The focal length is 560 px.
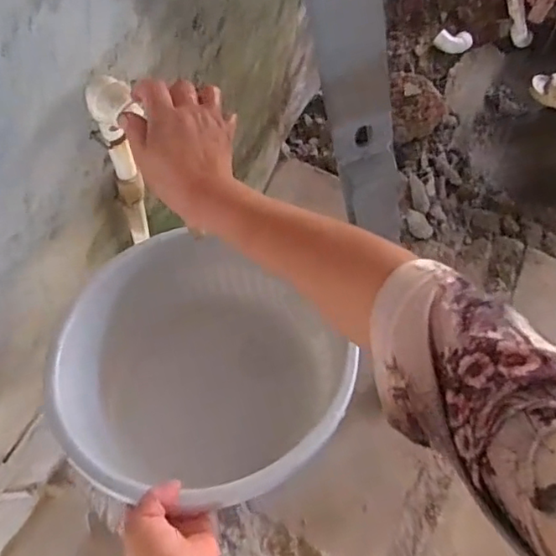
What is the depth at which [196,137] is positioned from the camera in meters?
0.445

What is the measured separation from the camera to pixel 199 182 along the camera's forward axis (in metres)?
0.429

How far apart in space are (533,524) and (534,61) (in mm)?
1769

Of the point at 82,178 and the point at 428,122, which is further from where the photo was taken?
the point at 428,122

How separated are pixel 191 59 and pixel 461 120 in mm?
1181

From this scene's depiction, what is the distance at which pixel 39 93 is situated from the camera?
1.614 ft

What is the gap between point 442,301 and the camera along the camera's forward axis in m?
0.303

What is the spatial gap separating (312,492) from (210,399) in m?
0.555

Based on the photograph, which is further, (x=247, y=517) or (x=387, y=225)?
(x=247, y=517)

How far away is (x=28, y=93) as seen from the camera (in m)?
0.480

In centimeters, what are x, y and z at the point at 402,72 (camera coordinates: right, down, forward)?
(37.1, -61.2, 159.2)

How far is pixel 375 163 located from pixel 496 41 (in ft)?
5.046

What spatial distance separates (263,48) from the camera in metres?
0.968

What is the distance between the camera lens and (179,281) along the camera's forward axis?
0.747 m

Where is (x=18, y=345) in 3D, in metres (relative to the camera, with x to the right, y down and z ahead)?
(-0.333, 0.081, 0.741)

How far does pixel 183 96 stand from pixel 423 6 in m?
1.551

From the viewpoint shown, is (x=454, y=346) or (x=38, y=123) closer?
(x=454, y=346)

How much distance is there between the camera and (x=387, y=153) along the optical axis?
565mm

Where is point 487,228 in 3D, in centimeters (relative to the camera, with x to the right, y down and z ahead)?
(56.4, -14.0, 150.4)

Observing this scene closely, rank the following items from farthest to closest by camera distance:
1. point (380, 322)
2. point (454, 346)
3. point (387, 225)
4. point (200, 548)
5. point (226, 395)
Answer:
point (226, 395)
point (387, 225)
point (200, 548)
point (380, 322)
point (454, 346)

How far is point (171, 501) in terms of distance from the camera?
514 mm

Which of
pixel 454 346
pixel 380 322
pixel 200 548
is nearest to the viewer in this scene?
pixel 454 346

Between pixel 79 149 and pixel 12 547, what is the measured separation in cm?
87.1
